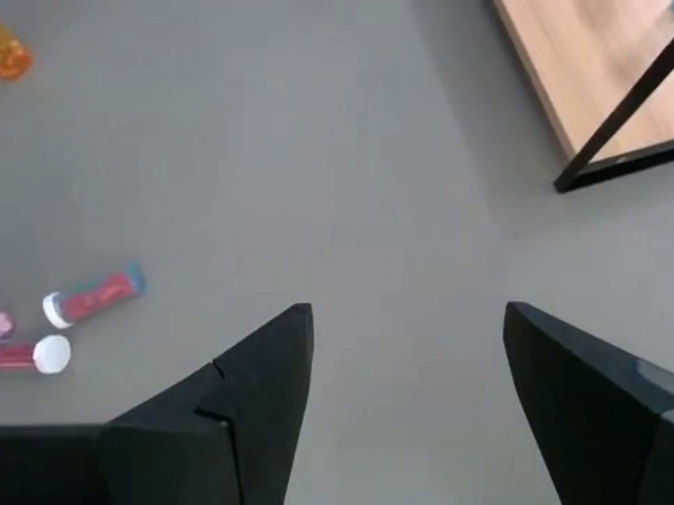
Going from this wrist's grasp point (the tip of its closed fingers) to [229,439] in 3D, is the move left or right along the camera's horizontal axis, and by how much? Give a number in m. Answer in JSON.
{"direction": "left", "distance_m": 0.034}

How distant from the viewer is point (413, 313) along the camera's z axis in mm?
336

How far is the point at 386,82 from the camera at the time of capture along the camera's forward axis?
0.39 meters

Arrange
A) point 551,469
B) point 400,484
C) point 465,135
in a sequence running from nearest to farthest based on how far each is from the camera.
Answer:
point 551,469 → point 400,484 → point 465,135

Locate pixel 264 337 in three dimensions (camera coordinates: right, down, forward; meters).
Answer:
(-0.013, 0.016, 0.088)

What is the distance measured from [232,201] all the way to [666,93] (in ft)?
1.12

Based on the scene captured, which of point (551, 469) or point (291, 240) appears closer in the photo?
point (551, 469)

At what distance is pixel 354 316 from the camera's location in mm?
340

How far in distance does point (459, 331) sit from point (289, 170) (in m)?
0.18

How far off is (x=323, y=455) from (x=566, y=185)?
26.6 centimetres

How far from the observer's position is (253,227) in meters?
0.37

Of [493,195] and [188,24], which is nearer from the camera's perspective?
[493,195]

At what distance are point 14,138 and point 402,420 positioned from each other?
40.0 centimetres

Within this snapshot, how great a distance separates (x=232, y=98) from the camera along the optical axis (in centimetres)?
40.5

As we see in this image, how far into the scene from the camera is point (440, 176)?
1.195 feet

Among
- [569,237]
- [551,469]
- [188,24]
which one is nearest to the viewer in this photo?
[551,469]

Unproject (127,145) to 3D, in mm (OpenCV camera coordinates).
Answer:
(-176, -91, 402)

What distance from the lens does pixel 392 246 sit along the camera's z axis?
0.35 m

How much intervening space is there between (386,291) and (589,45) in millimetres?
245

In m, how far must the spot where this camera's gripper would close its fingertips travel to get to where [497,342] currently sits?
0.24

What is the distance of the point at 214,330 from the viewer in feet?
1.14

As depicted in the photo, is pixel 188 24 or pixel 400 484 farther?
pixel 188 24

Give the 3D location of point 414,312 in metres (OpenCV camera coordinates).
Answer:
(0.058, 0.044, 0.336)

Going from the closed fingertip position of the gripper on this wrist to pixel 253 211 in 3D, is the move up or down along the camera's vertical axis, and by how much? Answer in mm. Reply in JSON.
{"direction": "up", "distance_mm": 51}

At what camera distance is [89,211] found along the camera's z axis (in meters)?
0.39

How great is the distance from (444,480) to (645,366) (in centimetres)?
27.1

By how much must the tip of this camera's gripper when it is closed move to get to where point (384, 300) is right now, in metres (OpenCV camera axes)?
(0.016, 0.018, 0.233)
